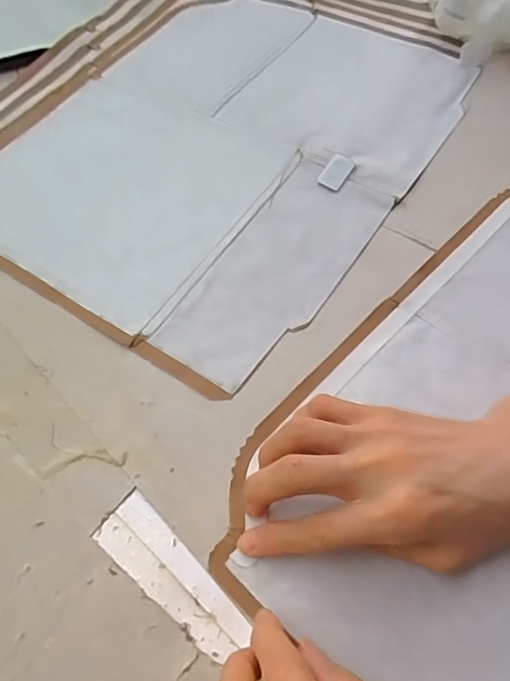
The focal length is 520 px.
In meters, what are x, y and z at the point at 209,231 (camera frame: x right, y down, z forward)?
(-0.035, -0.081, 0.399)

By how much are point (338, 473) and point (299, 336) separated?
127mm

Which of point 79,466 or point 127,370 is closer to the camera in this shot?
point 79,466

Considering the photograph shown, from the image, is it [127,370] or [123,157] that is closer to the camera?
[127,370]

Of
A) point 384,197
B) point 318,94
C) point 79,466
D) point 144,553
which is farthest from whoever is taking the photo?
point 318,94

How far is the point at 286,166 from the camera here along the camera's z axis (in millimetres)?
434

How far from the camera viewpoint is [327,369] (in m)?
0.332

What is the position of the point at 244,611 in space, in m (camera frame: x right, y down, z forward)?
(-0.005, 0.137, 0.253)

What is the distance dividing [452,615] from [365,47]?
0.526 meters

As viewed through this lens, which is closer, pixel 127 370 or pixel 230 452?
pixel 230 452

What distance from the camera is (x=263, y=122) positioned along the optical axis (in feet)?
1.559

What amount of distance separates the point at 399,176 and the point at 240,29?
257 mm

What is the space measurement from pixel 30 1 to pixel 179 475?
550 millimetres

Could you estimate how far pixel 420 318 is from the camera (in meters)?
0.347

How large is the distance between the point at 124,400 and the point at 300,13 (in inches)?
18.91

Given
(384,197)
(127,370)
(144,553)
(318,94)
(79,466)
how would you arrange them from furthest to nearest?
1. (318,94)
2. (384,197)
3. (127,370)
4. (79,466)
5. (144,553)

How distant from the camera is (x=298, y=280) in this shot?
1.200 feet

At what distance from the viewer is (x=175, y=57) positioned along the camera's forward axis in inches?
20.24

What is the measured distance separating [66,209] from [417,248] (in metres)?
0.272

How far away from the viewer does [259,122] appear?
0.475m

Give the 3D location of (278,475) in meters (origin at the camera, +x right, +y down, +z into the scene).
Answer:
(0.011, 0.064, 0.242)

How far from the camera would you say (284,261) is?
375 mm

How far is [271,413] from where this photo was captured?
31.5 centimetres
